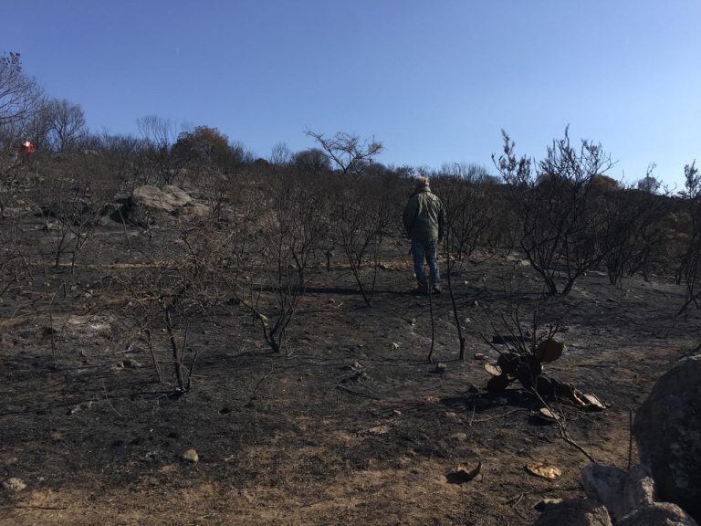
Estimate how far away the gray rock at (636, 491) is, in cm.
202.1
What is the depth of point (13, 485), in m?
2.633
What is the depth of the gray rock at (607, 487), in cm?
214.3
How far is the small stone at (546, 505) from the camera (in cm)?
251.0
